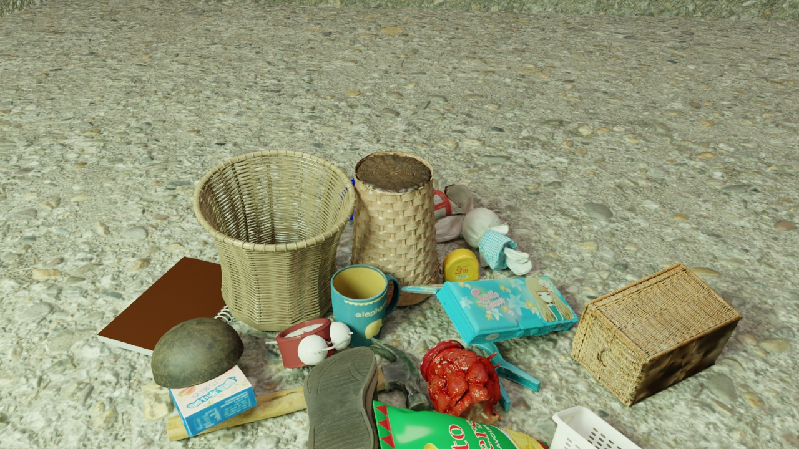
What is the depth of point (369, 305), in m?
0.820
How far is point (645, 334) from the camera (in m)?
0.747
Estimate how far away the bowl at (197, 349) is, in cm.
77.2
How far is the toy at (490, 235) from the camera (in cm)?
103.2
